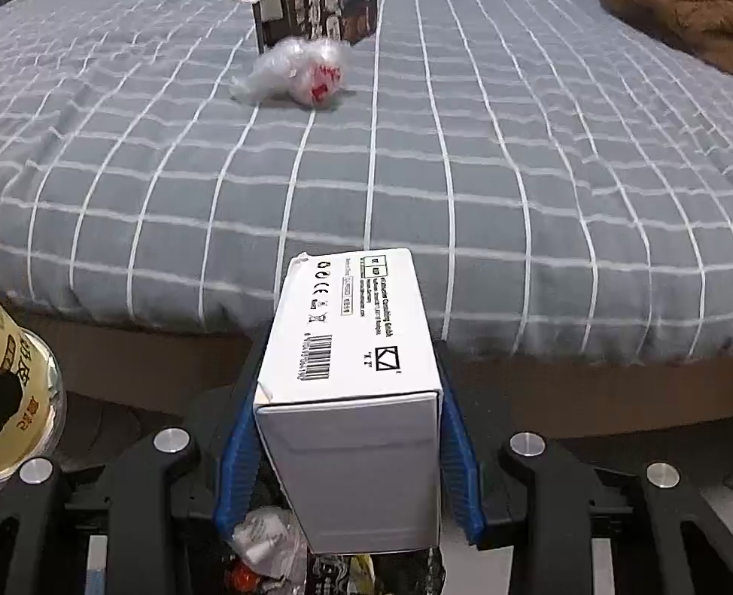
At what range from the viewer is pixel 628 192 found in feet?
1.008

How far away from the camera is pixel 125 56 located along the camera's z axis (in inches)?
16.05

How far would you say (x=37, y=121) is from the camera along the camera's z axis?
1.072 ft

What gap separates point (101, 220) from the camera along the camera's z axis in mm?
269

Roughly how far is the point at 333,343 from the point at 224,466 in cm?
4.3

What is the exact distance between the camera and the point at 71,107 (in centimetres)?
32.2

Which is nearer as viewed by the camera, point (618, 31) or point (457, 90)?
point (457, 90)

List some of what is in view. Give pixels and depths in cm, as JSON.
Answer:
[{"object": "brown blanket", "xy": [704, 6], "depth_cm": 50.2}, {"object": "dark box", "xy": [316, 0], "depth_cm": 34.6}, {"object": "crumpled plastic bag", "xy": [294, 74], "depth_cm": 32.6}, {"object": "bed", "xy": [569, 171], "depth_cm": 31.0}, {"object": "white box", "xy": [355, 397], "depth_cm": 9.2}]

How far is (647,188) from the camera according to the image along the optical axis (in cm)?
31.0

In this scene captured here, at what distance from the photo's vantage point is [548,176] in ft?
0.988

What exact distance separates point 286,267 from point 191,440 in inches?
7.69

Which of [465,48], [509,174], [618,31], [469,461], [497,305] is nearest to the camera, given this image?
[469,461]

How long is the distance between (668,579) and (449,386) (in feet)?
0.196

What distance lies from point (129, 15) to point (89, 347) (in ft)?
1.628

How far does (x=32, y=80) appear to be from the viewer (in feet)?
1.230

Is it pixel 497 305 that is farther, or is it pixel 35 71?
pixel 35 71

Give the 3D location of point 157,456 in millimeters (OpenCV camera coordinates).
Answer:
(-36, 29, 71)

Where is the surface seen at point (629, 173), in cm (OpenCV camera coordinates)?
(21.4, -9.4, 32.2)
